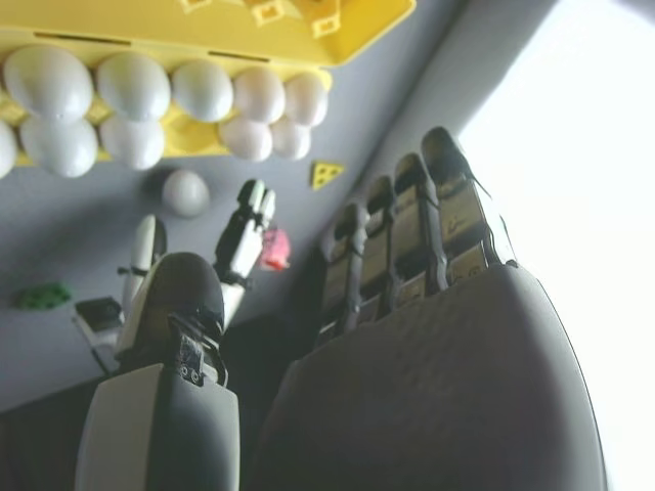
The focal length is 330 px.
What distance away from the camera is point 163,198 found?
0.297 metres

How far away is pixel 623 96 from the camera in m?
0.259

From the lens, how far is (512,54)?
0.300m

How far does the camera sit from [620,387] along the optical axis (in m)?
0.370

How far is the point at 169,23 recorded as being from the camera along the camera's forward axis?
0.183m

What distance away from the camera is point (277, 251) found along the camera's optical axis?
1.574ft

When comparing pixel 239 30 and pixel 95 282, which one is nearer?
pixel 239 30

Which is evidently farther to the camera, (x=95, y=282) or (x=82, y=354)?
(x=82, y=354)

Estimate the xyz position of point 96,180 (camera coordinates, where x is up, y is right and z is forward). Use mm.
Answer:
(61, -205, 270)

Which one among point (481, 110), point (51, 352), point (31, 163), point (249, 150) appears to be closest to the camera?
point (31, 163)

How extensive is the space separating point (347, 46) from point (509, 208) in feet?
0.792

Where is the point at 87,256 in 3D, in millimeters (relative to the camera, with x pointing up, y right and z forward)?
(-2, -264, 334)

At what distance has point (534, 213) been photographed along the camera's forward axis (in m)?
0.354

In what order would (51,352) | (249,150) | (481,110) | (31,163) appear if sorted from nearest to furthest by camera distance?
(31,163)
(249,150)
(481,110)
(51,352)

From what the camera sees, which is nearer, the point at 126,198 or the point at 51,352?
the point at 126,198

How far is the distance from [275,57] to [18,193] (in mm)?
218

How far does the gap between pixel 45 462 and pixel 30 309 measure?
334 mm

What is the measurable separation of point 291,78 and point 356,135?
163 millimetres

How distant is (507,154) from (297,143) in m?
0.218

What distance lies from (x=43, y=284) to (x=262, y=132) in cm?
28.5

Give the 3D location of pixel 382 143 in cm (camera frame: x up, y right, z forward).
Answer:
(15.1, 4.8, 45.3)

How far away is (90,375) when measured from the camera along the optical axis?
56.9cm

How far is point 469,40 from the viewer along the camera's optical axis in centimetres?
32.6
